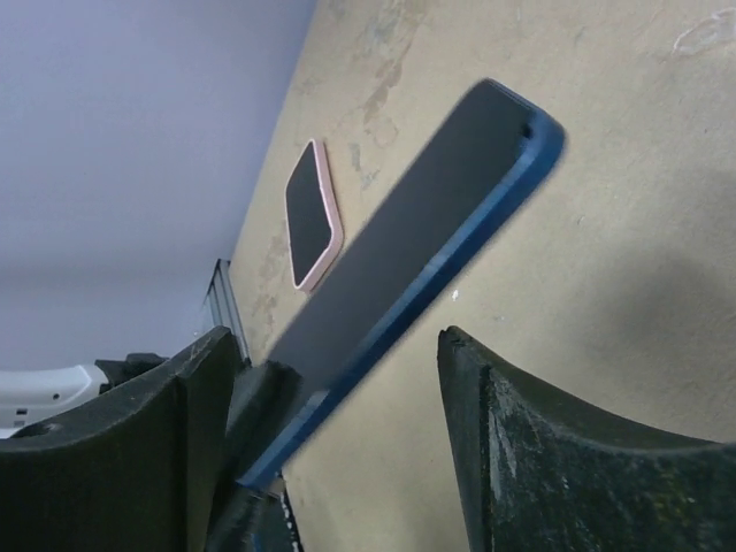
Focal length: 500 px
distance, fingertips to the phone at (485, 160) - 6.5 centimetres.
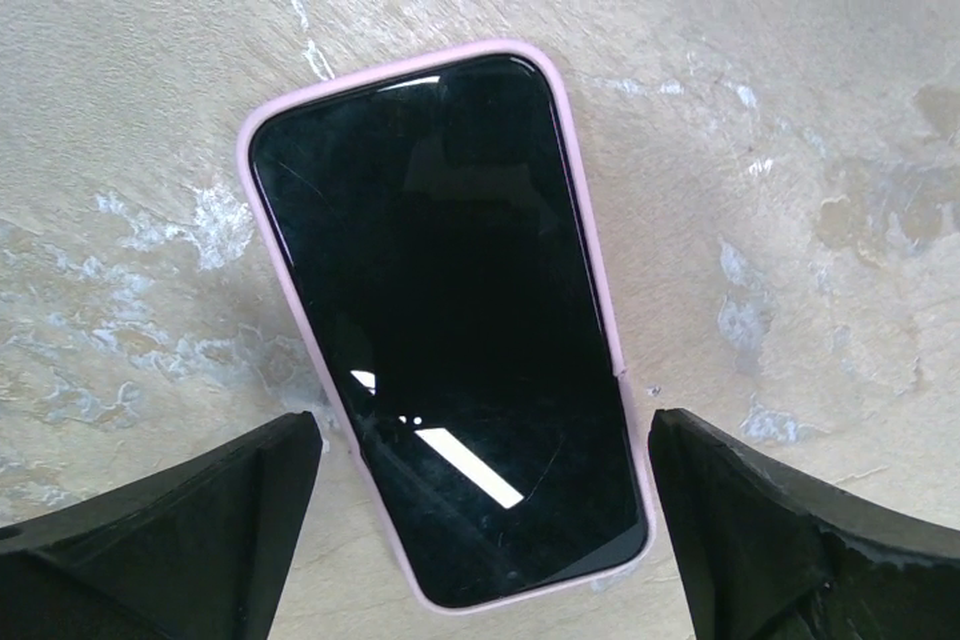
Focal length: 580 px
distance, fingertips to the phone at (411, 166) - 6.6 centimetres.
